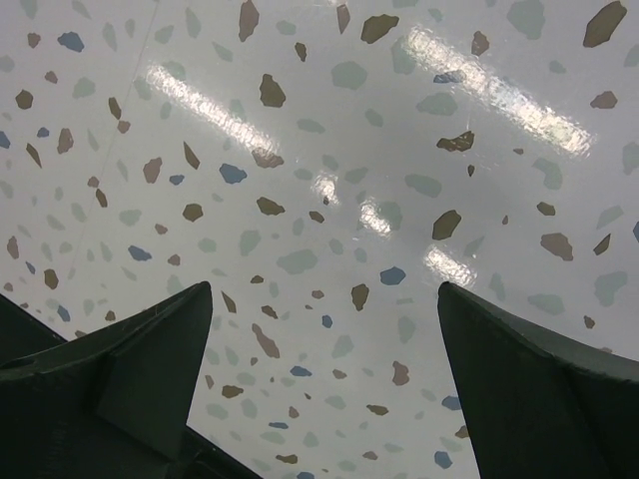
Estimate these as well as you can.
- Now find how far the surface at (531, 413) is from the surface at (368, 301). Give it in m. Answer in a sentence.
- I'd say 0.176 meters.
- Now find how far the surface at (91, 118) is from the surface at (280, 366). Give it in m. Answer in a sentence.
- I'd say 0.219 meters.
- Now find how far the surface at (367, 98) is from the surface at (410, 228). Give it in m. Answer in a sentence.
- I'd say 0.078 meters.
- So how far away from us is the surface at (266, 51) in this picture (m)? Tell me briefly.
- Roughly 0.223 meters from the viewpoint.
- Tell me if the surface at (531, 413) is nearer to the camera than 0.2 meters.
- Yes.
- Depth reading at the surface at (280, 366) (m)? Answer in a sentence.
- It's 0.293 meters away.
